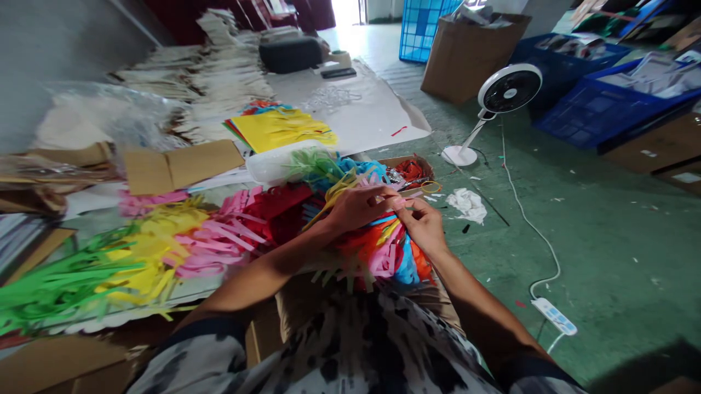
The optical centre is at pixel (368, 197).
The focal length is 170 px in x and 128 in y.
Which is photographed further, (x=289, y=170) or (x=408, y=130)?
(x=408, y=130)

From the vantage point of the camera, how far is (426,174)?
44.55 inches

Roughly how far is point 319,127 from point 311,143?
0.446ft

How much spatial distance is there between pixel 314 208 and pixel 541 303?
4.684 feet

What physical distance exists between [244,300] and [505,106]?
1.452 m

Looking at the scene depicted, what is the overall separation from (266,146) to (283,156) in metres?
0.080

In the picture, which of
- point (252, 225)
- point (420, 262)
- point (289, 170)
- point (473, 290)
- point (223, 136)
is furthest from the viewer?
point (223, 136)

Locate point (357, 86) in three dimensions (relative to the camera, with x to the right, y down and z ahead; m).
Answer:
(-0.046, -0.620, 0.722)

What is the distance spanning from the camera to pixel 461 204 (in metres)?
0.371

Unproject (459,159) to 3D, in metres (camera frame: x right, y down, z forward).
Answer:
(0.779, -0.435, 1.474)

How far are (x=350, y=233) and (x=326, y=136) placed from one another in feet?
1.341

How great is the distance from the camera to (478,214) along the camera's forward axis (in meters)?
0.366

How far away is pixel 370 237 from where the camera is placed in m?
0.314

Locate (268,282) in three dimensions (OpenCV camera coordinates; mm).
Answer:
(-144, 160, 247)

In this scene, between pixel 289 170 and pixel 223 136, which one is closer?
pixel 289 170

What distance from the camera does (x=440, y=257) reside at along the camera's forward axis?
286 millimetres

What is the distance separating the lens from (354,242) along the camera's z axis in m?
0.307

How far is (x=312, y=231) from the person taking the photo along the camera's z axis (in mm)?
261

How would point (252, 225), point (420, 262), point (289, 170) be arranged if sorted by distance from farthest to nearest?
point (289, 170), point (252, 225), point (420, 262)

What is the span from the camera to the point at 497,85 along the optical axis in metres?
0.833

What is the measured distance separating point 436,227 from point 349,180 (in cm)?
21.7

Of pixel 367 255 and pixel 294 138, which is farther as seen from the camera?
pixel 294 138

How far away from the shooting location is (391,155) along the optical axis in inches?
59.96
